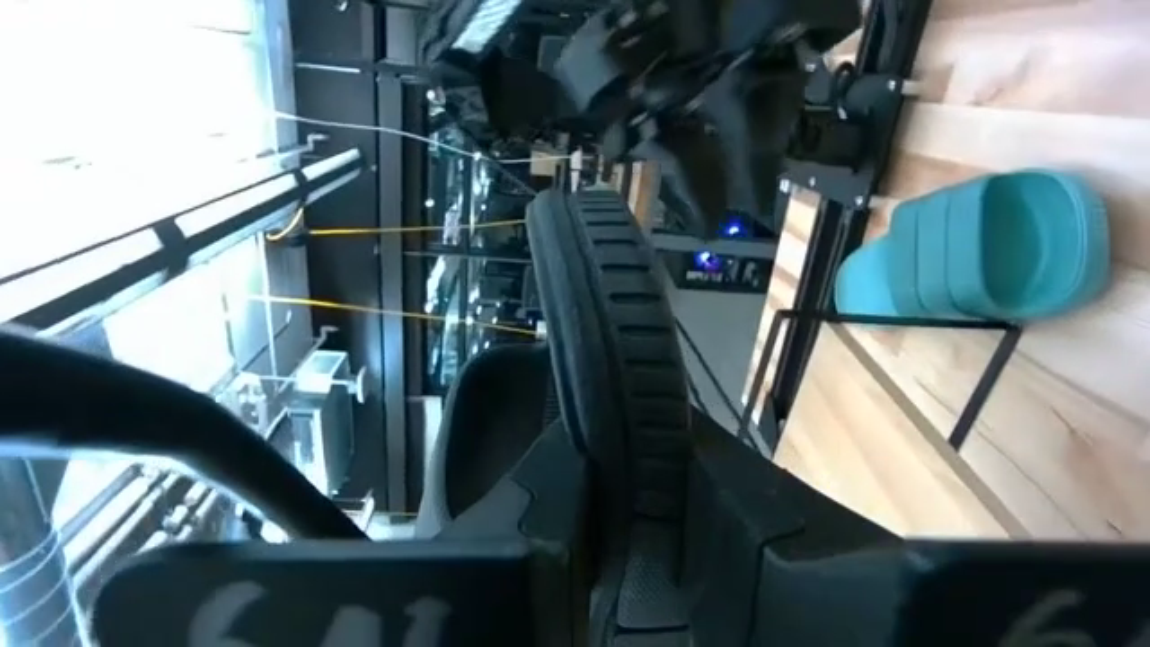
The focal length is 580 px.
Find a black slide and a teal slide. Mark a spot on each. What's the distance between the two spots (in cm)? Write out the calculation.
Black slide: at (617, 360), depth ≈ 8.9 cm
Teal slide: at (992, 252), depth ≈ 38.5 cm
Gap in the image plane ≈ 27.7 cm
Depth gap = 38.5 - 8.9 = 29.6 cm
Total distance = √(gap in the image plane² + depth gap²) = √(27.7² + 29.6²) = 40.5 cm
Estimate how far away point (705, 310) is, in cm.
370.1
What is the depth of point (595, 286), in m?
0.09
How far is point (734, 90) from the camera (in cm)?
31.1
